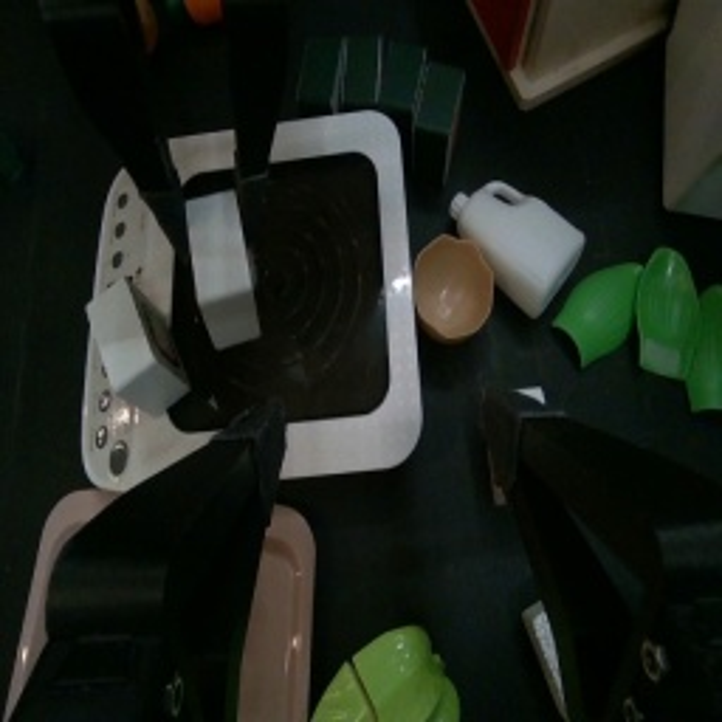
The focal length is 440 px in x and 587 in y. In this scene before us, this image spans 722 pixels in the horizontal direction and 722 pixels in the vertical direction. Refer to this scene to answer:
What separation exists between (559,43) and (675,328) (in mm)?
152

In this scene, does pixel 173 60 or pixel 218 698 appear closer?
pixel 218 698

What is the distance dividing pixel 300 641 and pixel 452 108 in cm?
24.2

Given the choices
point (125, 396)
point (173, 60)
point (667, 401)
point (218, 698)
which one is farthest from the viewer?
point (173, 60)

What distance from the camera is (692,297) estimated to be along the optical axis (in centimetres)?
24.6

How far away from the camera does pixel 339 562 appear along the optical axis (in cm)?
24.9

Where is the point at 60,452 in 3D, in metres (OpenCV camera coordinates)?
(-0.194, 0.044, 0.284)

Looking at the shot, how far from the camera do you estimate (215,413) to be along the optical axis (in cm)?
24.0

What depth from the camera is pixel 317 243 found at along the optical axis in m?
0.26

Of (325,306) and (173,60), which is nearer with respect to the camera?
(325,306)

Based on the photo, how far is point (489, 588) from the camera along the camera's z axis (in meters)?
0.24

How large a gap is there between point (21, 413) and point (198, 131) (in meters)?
0.20

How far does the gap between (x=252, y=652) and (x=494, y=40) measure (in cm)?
33.7

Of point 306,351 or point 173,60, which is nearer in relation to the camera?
point 306,351

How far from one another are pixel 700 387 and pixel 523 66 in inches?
7.43

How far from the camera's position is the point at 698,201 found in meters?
0.25

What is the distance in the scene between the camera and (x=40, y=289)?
31.9 centimetres

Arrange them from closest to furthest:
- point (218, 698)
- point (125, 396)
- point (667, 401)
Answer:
point (218, 698)
point (125, 396)
point (667, 401)

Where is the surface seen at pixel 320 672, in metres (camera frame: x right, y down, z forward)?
(-0.021, 0.124, 0.235)

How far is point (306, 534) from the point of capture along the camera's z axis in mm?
242

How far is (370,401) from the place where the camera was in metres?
0.23

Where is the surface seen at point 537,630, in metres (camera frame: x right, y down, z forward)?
(0.086, 0.097, 0.213)

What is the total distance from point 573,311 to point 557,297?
20 mm
